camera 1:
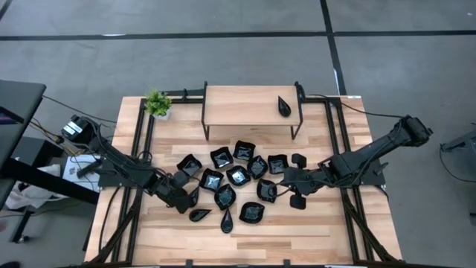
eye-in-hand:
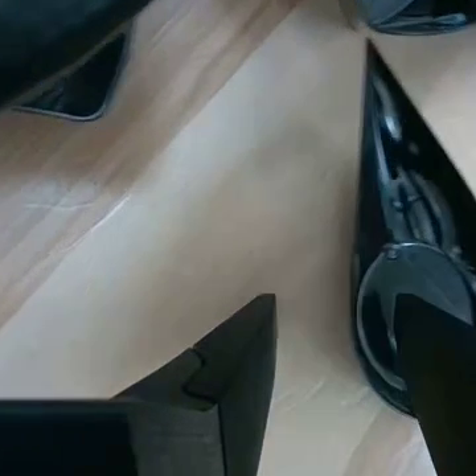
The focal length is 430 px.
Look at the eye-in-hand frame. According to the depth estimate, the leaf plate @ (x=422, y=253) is 11 cm from the camera.
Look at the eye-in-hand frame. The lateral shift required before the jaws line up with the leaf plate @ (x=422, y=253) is 2 cm right.
